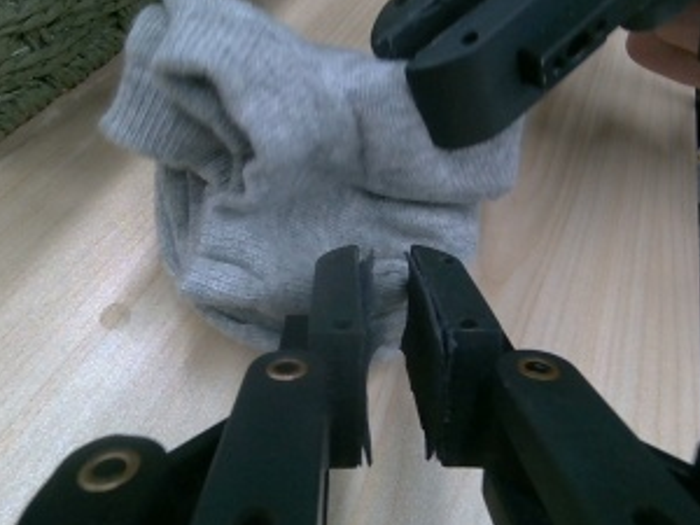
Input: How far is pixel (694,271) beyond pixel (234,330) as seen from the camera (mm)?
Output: 68 millimetres.
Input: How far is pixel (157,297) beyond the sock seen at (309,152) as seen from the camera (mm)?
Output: 23 millimetres.
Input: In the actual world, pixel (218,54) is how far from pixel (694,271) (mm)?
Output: 176 millimetres.
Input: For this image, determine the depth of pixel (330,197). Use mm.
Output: 95 millimetres.
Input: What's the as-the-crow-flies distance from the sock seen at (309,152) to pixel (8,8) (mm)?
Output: 76 millimetres.
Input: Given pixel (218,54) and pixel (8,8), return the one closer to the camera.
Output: Pixel (218,54).
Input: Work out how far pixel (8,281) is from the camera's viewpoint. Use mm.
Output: 107 millimetres.
